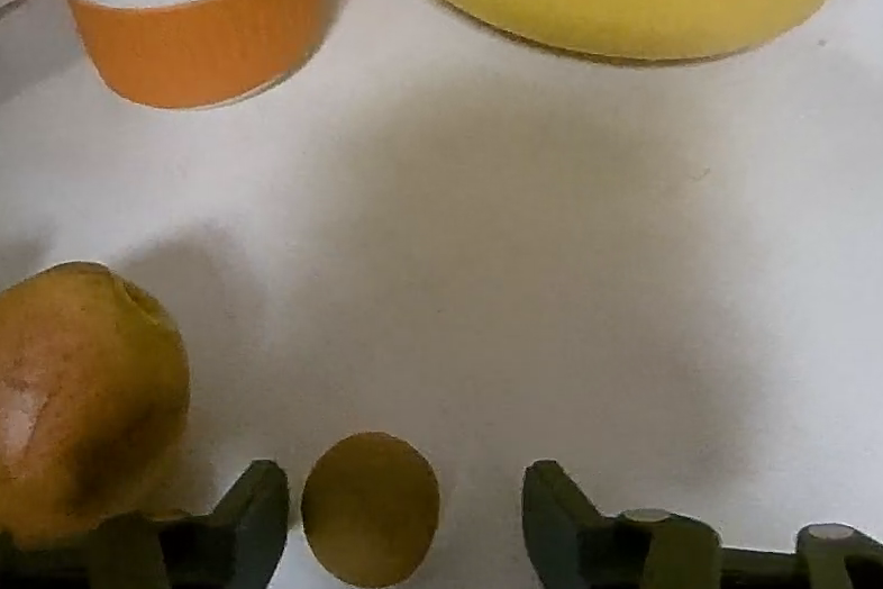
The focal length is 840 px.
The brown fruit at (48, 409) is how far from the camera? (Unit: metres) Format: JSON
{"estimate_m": 0.139}
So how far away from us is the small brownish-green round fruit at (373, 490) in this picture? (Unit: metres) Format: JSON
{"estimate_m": 0.154}
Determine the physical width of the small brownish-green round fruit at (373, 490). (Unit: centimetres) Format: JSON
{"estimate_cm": 2.6}
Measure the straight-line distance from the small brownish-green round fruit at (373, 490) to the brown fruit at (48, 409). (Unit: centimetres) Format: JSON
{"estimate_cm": 6.1}
